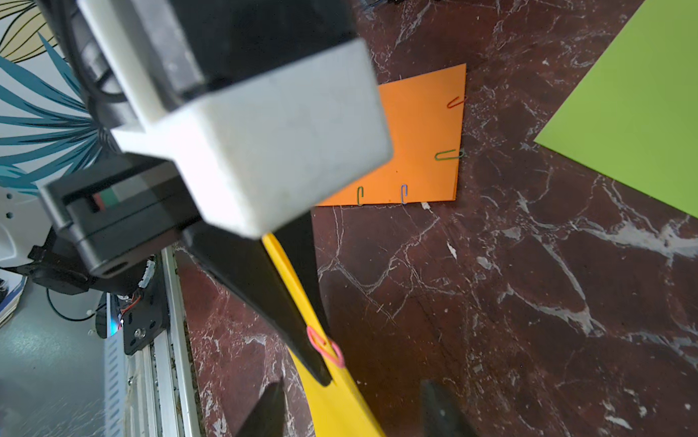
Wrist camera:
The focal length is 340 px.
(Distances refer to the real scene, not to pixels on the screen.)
**Now find how far the spot at (x=438, y=200) is from the spot at (x=683, y=340). Tell me briefly.**
Approximately 18.0 centimeters.

**Can you tell if the spot at (x=438, y=200) is closer to the camera than the spot at (x=683, y=340)? Answer yes or no.**
No.

**How much extra depth does the spot at (x=551, y=30) have over the spot at (x=631, y=339)? Tell me briefly.**
10.4 centimeters, approximately.

**Tell me which of the spot at (x=592, y=144) and the spot at (x=694, y=279) is more distant from the lens. Tell me briefly.**
It's the spot at (x=592, y=144).

